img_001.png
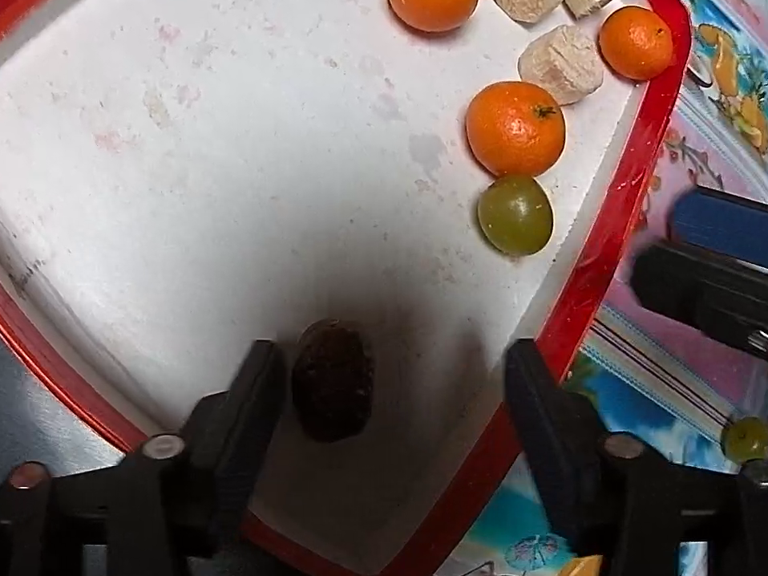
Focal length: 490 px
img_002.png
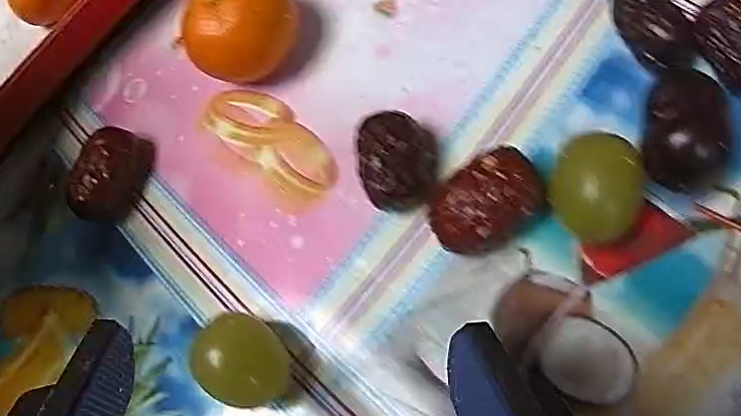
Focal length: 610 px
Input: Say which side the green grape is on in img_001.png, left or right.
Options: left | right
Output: right
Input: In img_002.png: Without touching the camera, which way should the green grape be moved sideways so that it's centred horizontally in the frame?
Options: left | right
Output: right
